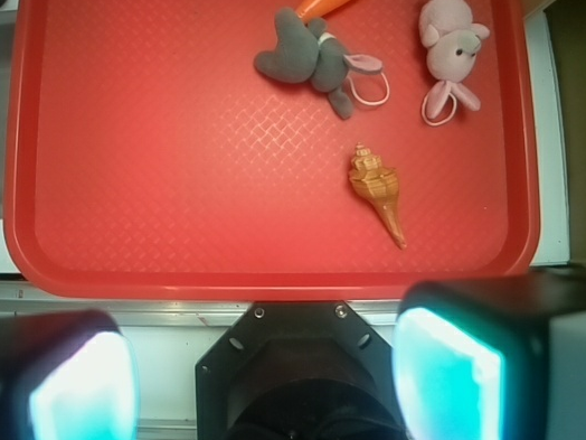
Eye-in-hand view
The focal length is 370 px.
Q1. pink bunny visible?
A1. yes

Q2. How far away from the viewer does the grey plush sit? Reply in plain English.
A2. Roughly 25.5 centimeters from the viewpoint.

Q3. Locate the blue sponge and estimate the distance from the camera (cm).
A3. This image doesn't seem to have a blue sponge in it.

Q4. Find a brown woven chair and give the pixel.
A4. This image doesn't seem to have a brown woven chair in it.

